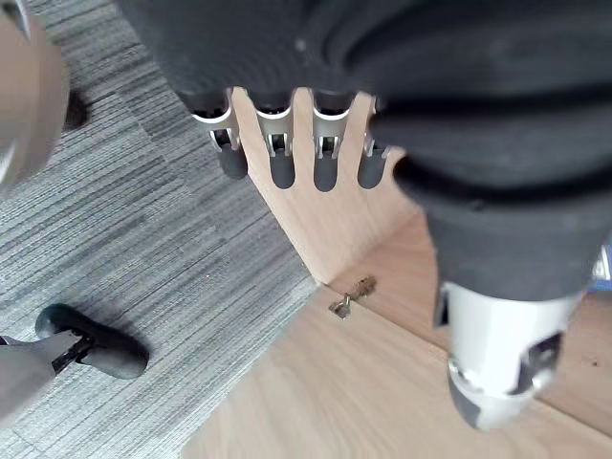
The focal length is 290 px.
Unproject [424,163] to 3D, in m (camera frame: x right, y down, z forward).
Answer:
(0.021, -0.014, 0.055)

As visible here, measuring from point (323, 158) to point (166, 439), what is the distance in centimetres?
69.4

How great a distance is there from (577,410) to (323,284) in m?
0.457

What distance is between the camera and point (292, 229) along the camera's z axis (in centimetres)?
61.5

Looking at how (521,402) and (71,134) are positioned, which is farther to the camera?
(71,134)

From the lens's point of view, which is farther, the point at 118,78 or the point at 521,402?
the point at 118,78

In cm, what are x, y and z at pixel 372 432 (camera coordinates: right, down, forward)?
(7.0, 23.5, 34.6)

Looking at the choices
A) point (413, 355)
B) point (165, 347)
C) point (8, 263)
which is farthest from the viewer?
point (165, 347)

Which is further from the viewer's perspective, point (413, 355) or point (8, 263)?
point (8, 263)

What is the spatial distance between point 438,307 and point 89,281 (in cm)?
60.7

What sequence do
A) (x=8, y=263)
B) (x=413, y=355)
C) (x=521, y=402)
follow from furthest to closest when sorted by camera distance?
(x=8, y=263) → (x=413, y=355) → (x=521, y=402)

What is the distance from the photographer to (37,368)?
32.5 centimetres

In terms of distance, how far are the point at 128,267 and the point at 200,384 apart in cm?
28.5

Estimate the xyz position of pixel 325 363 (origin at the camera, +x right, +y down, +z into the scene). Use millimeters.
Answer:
(18, 207, 470)

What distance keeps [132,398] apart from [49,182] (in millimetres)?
415

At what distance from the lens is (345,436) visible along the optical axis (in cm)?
36.2

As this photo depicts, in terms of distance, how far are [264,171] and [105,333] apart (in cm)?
40.8

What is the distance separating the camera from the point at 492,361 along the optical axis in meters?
0.062

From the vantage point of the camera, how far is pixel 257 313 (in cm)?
63.8

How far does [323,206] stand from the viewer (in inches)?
23.99

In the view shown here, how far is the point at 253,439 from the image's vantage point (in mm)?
455

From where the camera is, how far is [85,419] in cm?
52.1

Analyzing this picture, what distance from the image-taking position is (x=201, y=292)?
585mm
